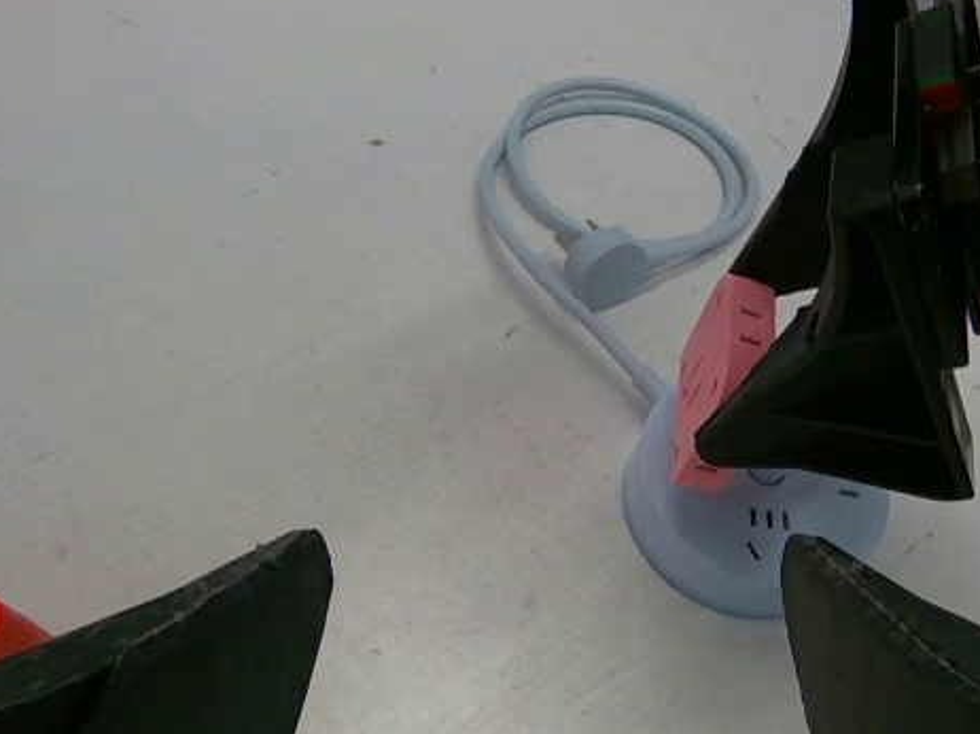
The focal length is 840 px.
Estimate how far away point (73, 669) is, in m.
0.084
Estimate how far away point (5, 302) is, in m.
0.340
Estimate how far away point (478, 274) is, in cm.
39.1
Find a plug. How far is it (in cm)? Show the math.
Pixel: (605, 259)
Opposite edges: (565, 276), (647, 257)
Apparent span = sqrt((647 - 565)**2 + (276 - 257)**2) = 84 px
Real span ~ 3.9 cm
Depth = focal length * real span / apparent span = 840 * 3.9 / 84 = 39.0 cm
